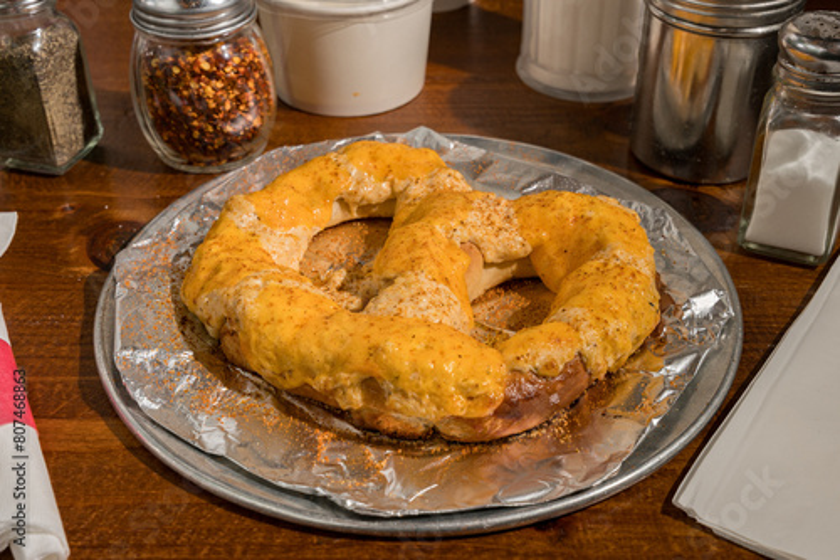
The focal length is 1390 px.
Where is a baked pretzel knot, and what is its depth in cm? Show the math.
Pixel: (424, 293)
Opposite edges: (189, 276), (656, 313)
Apparent span = √((656 - 189)² + (313 - 276)²) = 468 px
True span ≈ 22.8 cm
Distance = focal length · true span / apparent span = 1390 · 22.8 / 468 = 67.7 cm
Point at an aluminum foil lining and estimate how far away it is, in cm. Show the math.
Pixel: (377, 461)
Opposite edges: (115, 355), (684, 385)
Apparent span = √((684 - 115)² + (385 - 355)²) = 570 px
True span ≈ 27.0 cm
Distance = focal length · true span / apparent span = 1390 · 27.0 / 570 = 65.8 cm
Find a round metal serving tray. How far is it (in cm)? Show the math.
Pixel: (472, 518)
Opposite edges: (155, 453), (740, 347)
Apparent span = √((740 - 155)² + (453 - 347)²) = 595 px
True span ≈ 27.1 cm
Distance = focal length · true span / apparent span = 1390 · 27.1 / 595 = 63.3 cm
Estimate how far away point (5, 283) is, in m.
0.758
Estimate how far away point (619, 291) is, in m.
0.675
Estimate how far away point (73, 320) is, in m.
0.731
